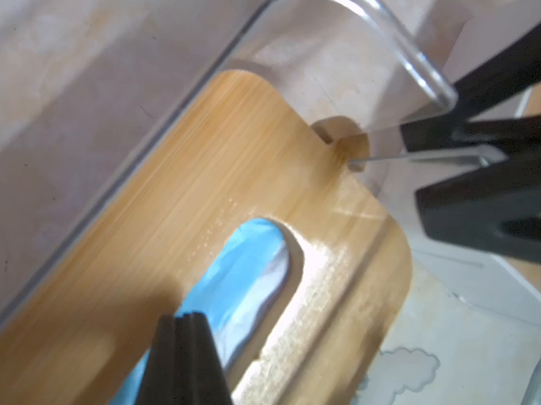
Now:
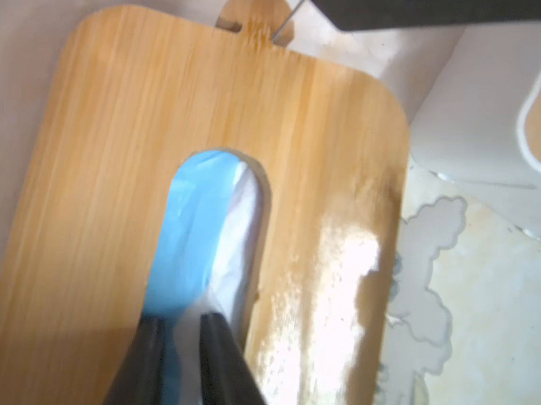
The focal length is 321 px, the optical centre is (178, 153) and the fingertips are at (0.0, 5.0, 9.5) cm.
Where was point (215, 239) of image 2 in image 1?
[243, 291]
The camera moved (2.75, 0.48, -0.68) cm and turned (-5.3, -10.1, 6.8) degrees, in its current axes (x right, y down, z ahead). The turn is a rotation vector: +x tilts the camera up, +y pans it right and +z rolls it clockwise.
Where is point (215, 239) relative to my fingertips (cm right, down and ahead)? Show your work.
Same point in image 1: (243, 291)
Lens distortion: small
Corrected for the turn = (243, 291) rotated by (5.3, 10.1, -6.8) degrees = (316, 252)
Parallax in x = 316 - 215 = 101 px
Pixels from centre = 316 - 178 = 138 px
Depth = (focal length × move right - pixels from centre × move ahead) / parallax = (321 × 2.75 - 138 × (-0.68)) / 101 = (882.75 - (-93.84)) / 101 = 976.59 / 101 = 9.7 cm
Right of the camera ≈ 1.1 cm
Down from the camera ≈ 2.4 cm
From the fingertips = (right, down, depth) - fingertips = (1.1, 2.4, 9.7) - (0.0, 5.0, 9.5) = (1.1, -2.6, 0.2) cm
Would closing now pinch that exact spot? no
